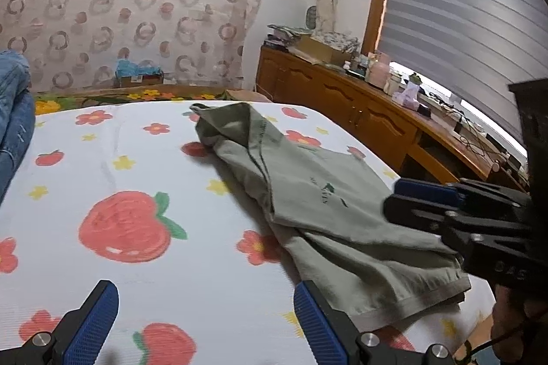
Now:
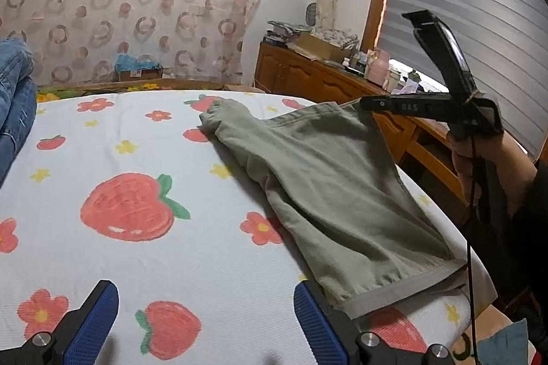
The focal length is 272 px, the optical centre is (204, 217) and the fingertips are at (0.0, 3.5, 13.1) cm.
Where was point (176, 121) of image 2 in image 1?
[174, 134]
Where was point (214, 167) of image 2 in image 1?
[211, 183]
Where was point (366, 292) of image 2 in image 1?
[360, 315]
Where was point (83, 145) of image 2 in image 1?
[80, 161]
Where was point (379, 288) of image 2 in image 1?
[373, 311]
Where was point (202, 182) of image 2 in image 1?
[198, 200]
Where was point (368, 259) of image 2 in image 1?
[365, 281]
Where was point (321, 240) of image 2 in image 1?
[318, 261]
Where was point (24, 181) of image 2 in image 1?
[22, 198]
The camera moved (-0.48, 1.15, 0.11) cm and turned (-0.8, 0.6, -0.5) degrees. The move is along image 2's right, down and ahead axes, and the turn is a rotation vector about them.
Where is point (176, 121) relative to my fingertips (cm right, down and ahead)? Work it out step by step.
Same point in image 1: (174, 134)
Lens distortion: small
With the camera's turn undone = (174, 134) rotated by (0.8, -0.6, 0.5) degrees = (172, 129)
Parallax in y = 129 - 121 = 8 px, too small to triangulate
Estimated depth ≈ 32.0 cm
Right of the camera ≈ -3.5 cm
Down from the camera ≈ -12.0 cm
Offset = (right, down, depth) - fingertips = (-3.5, -12.0, 32.0) - (0.0, 3.5, 13.1) = (-3.5, -15.5, 18.9) cm
Is that point where the fingertips would close? no
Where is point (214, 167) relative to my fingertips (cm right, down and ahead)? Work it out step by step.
Same point in image 1: (211, 183)
Lens distortion: too large to triangulate
Estimated depth ≈ 25.4 cm
Right of the camera = (x - centre x) × depth / focal length = (214 - 204) × 25.4 / 272 = 0.9 cm
Down from the camera = (y - centre y) × depth / focal length = (167 - 217) × 25.4 / 272 = -4.7 cm
Offset = (right, down, depth) - fingertips = (0.9, -4.7, 25.4) - (0.0, 3.5, 13.1) = (0.9, -8.2, 12.3) cm
Is that point where the fingertips would close? no
